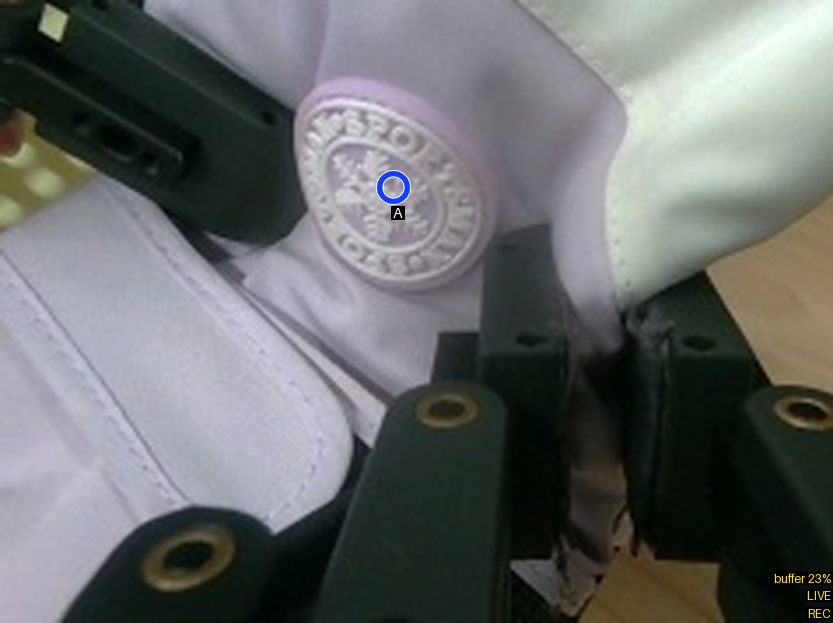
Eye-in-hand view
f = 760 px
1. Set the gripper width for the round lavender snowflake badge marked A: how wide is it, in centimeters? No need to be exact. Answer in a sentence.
I'd estimate 3 cm.
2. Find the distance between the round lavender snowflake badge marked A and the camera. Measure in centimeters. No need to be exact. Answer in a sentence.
That's 9 cm.
